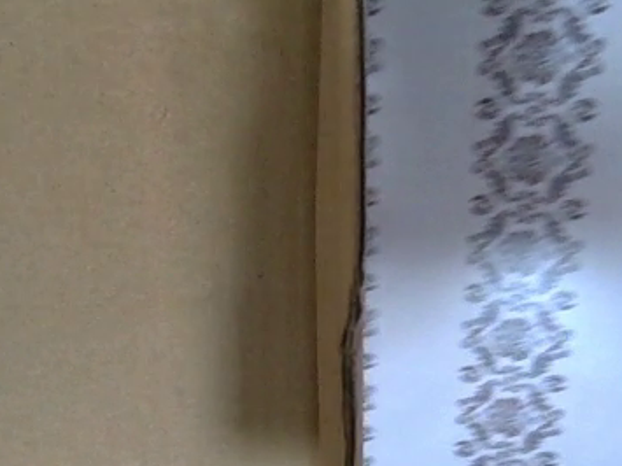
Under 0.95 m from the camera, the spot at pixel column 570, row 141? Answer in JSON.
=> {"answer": true}
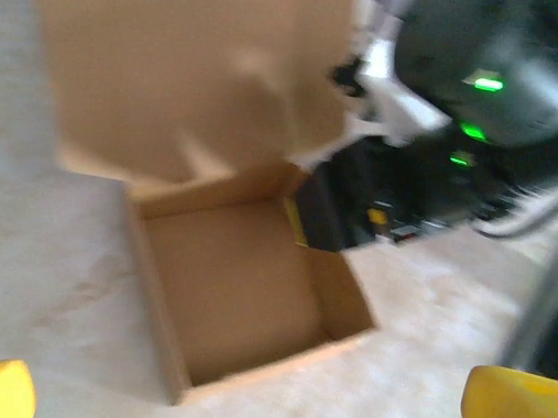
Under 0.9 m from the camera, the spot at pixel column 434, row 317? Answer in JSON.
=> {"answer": true}
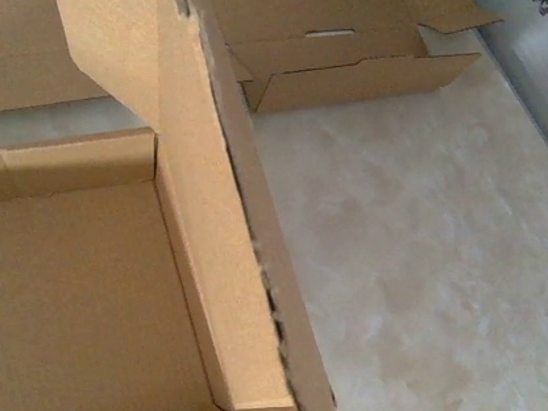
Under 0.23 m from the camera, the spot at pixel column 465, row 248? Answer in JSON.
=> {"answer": false}
